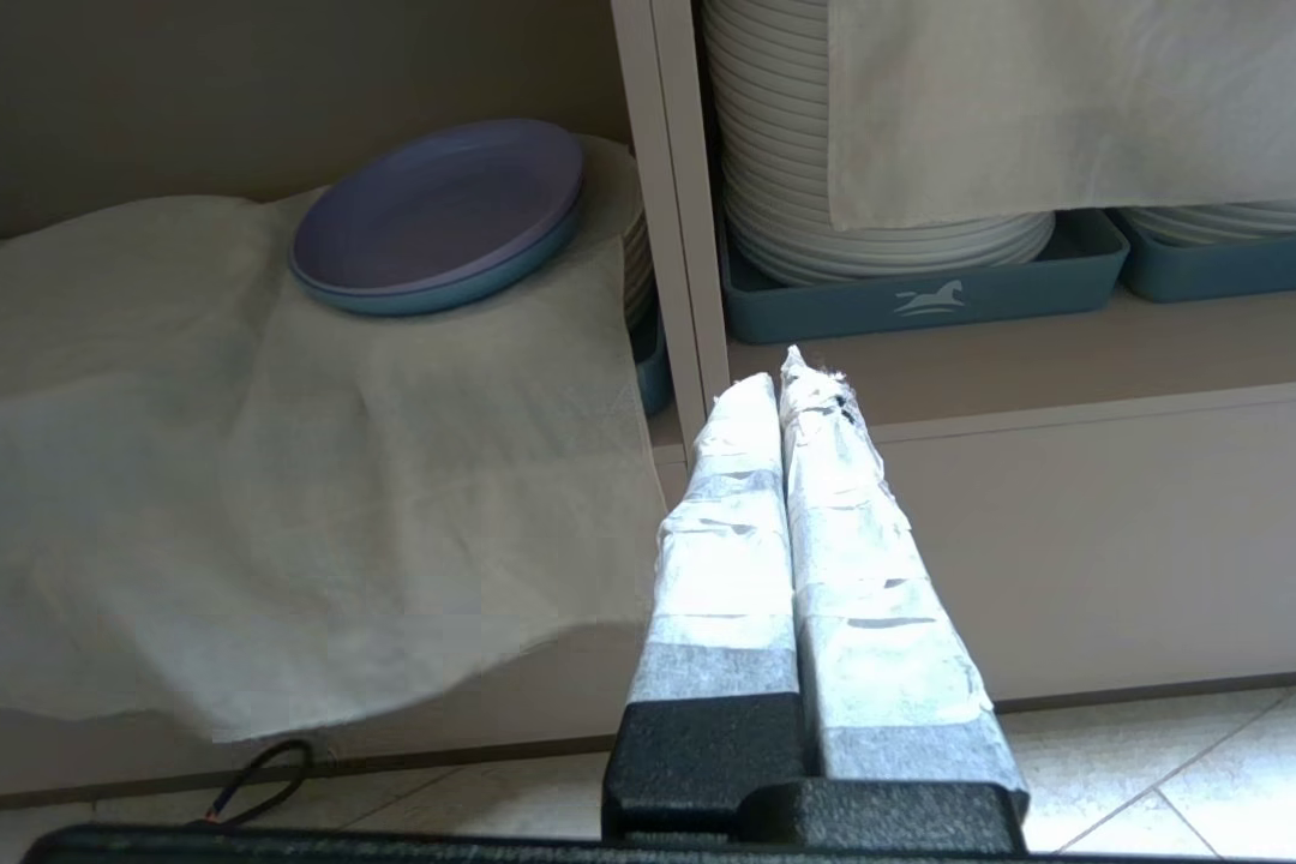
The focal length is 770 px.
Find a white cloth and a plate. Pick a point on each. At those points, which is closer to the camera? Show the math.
White cloth: pixel (298, 502), depth ≈ 46.0 cm
Plate: pixel (463, 196), depth ≈ 52.9 cm
Comparison: 46.0 < 52.9
Closer to the camera: white cloth
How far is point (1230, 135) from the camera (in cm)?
42.7
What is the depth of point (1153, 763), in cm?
65.0
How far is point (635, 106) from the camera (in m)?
0.325
